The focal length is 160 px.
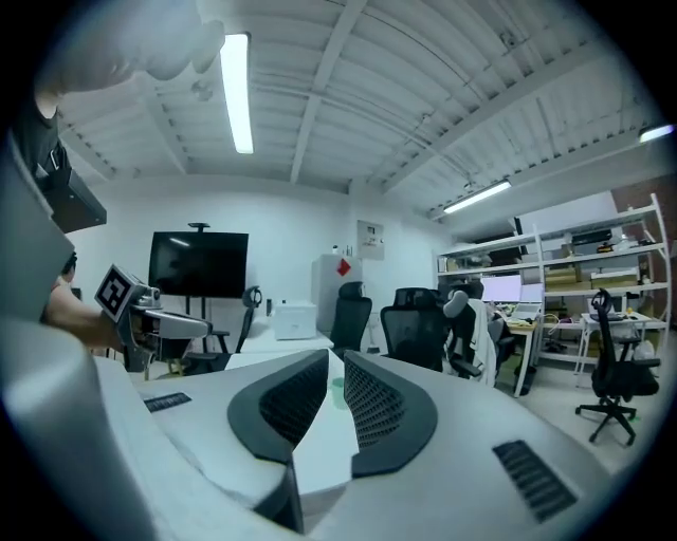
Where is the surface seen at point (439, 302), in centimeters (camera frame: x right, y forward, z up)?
(104.8, 138.6, -29.7)

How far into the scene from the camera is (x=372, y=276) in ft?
10.003

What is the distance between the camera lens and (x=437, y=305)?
1.334 m

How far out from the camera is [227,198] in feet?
8.108

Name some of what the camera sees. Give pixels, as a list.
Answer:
- green cup [336, 389]

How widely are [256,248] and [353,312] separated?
1978mm

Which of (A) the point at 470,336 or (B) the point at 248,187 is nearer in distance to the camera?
(A) the point at 470,336

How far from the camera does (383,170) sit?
2890mm

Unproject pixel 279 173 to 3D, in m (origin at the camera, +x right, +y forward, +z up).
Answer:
(-1.136, 2.945, 2.099)

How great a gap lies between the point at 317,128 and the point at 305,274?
243.5cm

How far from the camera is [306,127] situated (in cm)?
171.6

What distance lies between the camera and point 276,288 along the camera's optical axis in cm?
260.2

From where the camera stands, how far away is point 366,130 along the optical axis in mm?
1949

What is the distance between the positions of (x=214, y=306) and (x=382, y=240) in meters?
3.349

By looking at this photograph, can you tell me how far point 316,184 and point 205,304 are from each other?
3184 millimetres

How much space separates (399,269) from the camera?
3.389 m

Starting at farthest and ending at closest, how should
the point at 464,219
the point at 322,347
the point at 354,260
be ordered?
1. the point at 464,219
2. the point at 354,260
3. the point at 322,347

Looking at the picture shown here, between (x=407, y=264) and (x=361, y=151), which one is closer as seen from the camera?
(x=361, y=151)
